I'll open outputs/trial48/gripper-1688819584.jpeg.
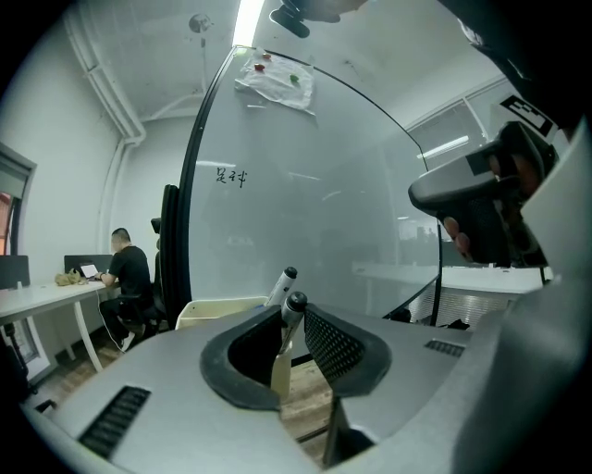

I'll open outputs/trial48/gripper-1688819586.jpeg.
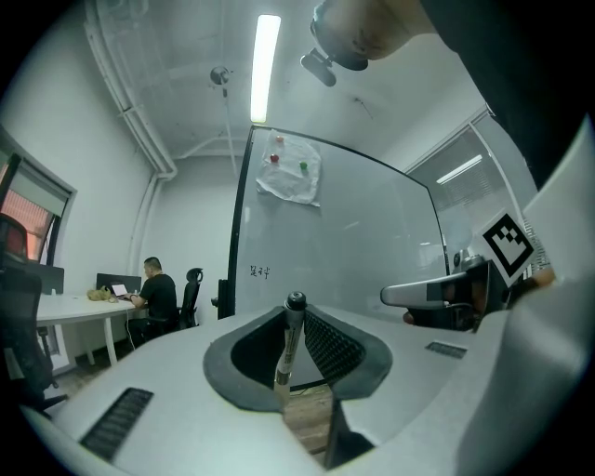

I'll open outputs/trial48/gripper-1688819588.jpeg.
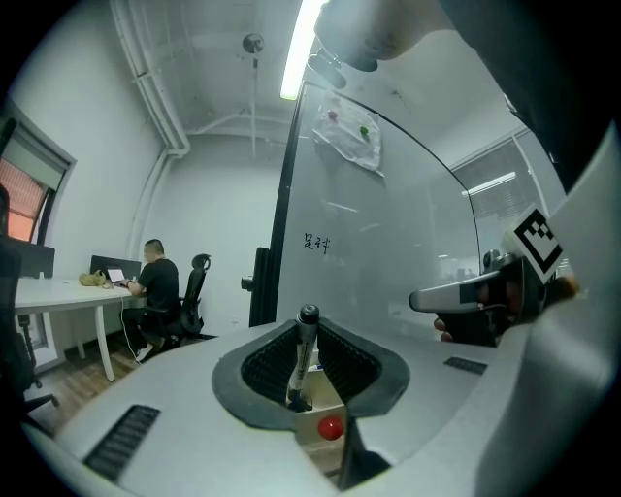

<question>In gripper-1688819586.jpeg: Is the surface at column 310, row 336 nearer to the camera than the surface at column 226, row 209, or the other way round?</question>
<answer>The surface at column 310, row 336 is closer.</answer>
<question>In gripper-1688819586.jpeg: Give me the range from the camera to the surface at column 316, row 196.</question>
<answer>Estimated at 442 mm.</answer>
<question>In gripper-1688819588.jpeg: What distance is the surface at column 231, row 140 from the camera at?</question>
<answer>Roughly 2035 mm from the viewpoint.</answer>
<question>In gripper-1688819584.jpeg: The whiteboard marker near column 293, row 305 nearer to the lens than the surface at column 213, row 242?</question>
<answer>yes</answer>
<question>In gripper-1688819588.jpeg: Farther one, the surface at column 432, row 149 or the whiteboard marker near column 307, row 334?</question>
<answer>The farther one is the surface at column 432, row 149.</answer>
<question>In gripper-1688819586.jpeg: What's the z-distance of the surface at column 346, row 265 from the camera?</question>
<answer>About 414 mm.</answer>
